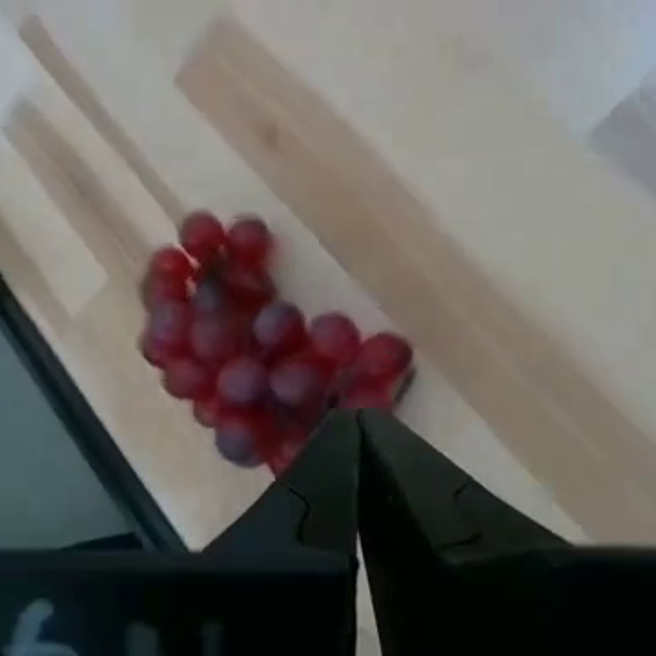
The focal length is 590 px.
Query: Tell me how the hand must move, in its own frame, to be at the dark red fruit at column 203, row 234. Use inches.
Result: Relative to the jaws and in their own frame, the dark red fruit at column 203, row 234 is 1.9 in to the left, 0.5 in up and 5.3 in forward.
